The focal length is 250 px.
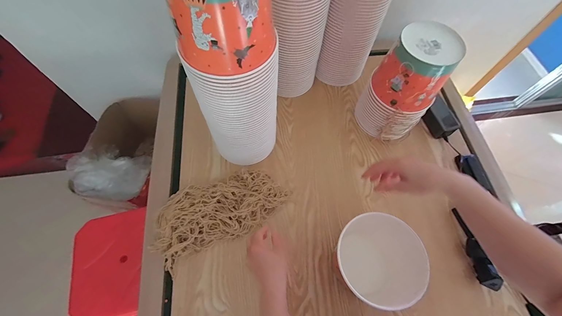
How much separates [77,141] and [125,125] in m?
0.713

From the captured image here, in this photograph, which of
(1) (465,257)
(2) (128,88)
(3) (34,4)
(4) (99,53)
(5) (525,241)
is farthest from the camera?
(2) (128,88)

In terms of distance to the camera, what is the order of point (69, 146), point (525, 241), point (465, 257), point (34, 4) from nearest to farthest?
point (525, 241), point (465, 257), point (34, 4), point (69, 146)

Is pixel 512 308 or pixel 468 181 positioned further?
pixel 512 308

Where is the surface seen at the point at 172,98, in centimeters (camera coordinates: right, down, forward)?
(-32.8, -18.0, 75.6)

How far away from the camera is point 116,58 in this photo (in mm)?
874

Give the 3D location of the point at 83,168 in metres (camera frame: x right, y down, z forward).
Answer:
(-0.642, 0.035, 0.815)

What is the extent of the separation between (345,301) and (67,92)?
45.24 inches

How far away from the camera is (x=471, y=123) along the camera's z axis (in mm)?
762

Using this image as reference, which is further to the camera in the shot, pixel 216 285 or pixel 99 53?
pixel 99 53

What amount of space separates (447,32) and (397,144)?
29.2cm

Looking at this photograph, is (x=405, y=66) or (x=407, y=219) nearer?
(x=405, y=66)

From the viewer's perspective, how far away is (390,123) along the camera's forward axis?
63.7 centimetres

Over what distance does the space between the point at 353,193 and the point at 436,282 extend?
0.262m

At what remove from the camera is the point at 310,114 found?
0.741 metres

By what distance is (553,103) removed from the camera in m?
1.755

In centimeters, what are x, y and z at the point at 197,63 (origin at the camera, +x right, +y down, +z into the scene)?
(-12.2, -13.8, 36.8)

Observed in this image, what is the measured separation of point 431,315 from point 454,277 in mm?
102

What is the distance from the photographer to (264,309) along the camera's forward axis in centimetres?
39.8

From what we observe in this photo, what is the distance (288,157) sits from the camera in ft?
2.248

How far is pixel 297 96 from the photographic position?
2.452 feet

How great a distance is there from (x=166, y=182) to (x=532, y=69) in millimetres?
2644

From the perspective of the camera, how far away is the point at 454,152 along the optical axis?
675mm
